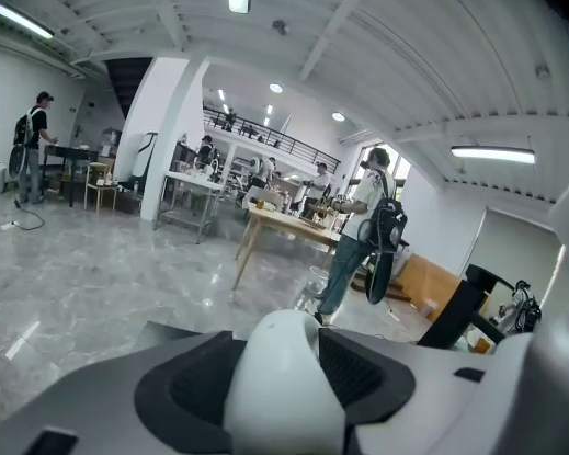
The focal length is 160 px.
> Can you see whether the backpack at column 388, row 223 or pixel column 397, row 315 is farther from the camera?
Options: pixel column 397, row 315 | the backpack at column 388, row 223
pixel column 397, row 315
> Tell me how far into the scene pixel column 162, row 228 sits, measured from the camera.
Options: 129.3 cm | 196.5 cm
196.5 cm
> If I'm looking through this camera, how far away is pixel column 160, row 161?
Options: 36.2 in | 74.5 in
74.5 in
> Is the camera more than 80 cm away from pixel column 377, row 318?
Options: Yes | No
Yes
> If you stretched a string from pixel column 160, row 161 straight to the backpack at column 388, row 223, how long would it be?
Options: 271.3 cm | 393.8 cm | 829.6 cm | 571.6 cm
271.3 cm
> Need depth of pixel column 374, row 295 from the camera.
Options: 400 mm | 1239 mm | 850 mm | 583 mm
1239 mm
